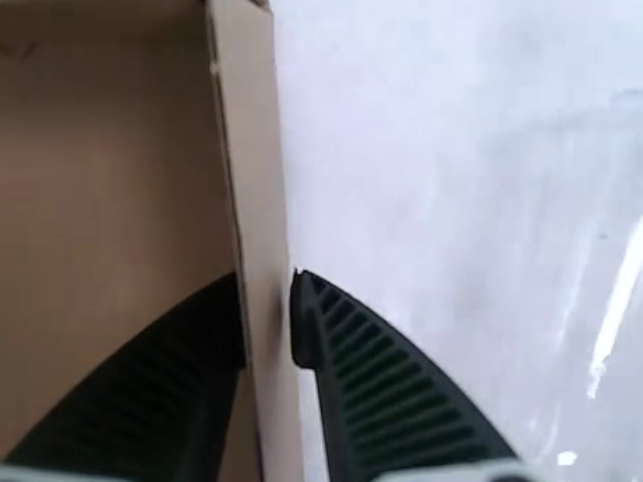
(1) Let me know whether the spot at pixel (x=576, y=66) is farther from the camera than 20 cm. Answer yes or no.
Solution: no
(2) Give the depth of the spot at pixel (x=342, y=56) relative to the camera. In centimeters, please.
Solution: about 14.8 cm
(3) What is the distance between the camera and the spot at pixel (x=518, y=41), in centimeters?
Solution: about 14.4 cm
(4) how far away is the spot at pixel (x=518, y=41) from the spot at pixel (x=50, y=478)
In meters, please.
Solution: about 0.127 m
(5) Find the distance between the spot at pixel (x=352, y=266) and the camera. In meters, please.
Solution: about 0.159 m
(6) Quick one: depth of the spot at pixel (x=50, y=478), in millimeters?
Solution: about 77 mm
